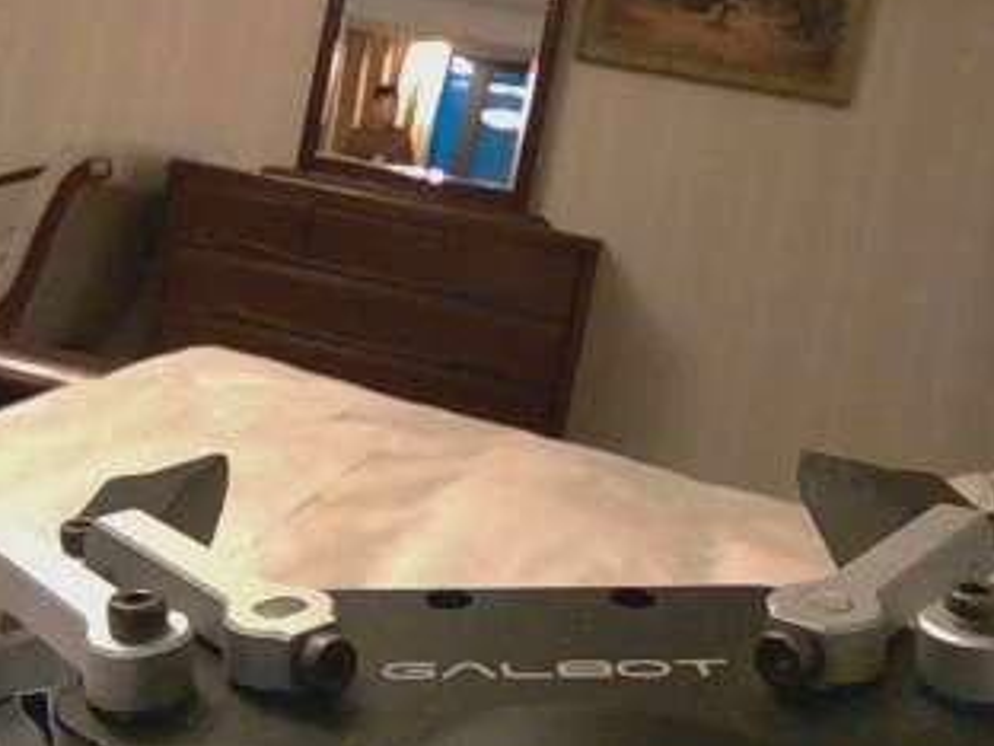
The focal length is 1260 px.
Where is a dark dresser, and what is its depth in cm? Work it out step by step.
Location: (418, 301)
Endpoints: (168, 245), (582, 335)
Size in the image = √((582 − 168)² + (335 − 245)²) = 424 px
Actual size ≈ 108.5 cm
Depth = focal length × actual size / size in the image = 1260 × 108.5 / 424 = 322.4 cm
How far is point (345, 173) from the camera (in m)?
3.635
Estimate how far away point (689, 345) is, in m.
3.535
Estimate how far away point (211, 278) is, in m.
3.236
